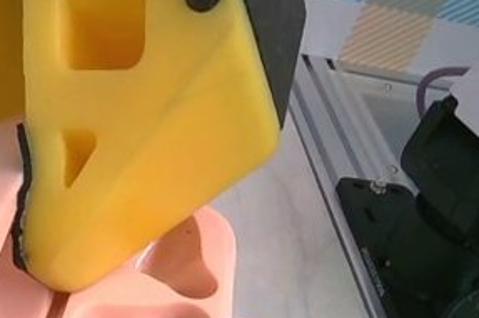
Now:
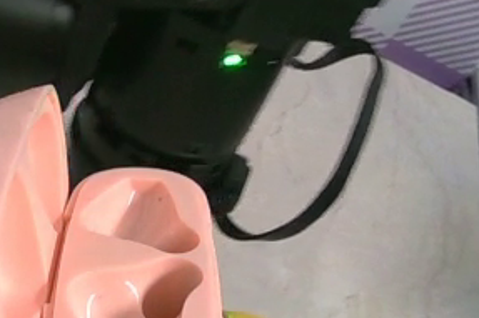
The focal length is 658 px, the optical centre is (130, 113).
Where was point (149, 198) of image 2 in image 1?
moved
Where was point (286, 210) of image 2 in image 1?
hidden
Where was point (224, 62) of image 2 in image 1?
hidden
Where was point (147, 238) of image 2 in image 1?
moved
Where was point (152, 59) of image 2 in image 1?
hidden
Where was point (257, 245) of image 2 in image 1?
out of view
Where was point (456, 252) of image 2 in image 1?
[310, 239]
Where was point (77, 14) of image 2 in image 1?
out of view
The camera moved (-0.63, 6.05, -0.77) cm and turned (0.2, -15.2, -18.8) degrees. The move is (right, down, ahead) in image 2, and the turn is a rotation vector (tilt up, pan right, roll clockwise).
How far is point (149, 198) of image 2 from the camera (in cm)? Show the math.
Match in image 1: it moved, so can't triangulate
Estimated depth ≈ 9.9 cm
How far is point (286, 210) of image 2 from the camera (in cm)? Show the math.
Match in image 1: hidden, so can't triangulate
Estimated depth ≈ 43.4 cm
